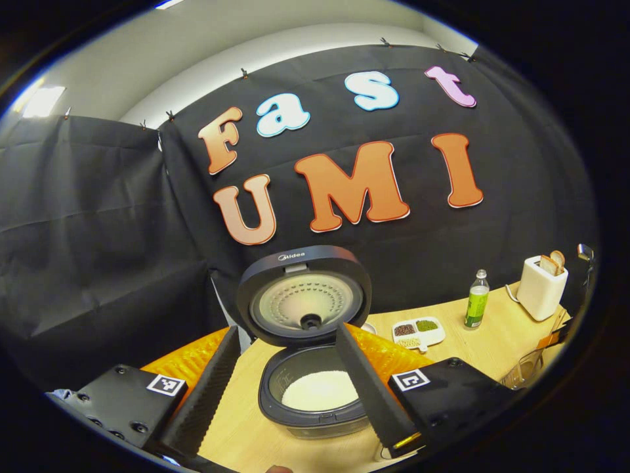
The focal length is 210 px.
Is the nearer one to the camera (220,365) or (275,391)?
(220,365)

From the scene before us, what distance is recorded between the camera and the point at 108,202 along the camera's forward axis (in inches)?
21.06

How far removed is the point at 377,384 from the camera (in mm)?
69

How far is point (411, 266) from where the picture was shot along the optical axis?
0.72 meters

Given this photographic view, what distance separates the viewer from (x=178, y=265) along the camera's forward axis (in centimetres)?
83.9

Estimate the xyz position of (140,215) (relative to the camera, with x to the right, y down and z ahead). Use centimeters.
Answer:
(-77.3, -11.5, 69.4)

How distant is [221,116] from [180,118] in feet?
1.11

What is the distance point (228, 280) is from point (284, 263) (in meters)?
0.88

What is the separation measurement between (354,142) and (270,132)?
352 millimetres

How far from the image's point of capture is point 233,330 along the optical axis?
0.13 metres

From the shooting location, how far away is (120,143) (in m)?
0.60

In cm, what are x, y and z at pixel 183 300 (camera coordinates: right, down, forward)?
(-60.1, 34.5, 79.4)

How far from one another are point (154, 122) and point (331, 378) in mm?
1754

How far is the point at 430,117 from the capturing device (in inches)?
22.48

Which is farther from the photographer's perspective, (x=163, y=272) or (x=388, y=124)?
(x=163, y=272)

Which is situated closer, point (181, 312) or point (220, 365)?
point (220, 365)

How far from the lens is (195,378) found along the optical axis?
0.07m

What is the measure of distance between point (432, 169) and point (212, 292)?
3.939 ft

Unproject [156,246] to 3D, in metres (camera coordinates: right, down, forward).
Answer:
(-0.704, 0.052, 0.744)

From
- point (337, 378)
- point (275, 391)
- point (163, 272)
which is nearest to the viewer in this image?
point (275, 391)

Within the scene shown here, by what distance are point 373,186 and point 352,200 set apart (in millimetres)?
92

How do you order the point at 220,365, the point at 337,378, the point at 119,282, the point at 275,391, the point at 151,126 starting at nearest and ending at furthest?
the point at 220,365 → the point at 275,391 → the point at 337,378 → the point at 119,282 → the point at 151,126

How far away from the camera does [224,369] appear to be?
3.65 inches
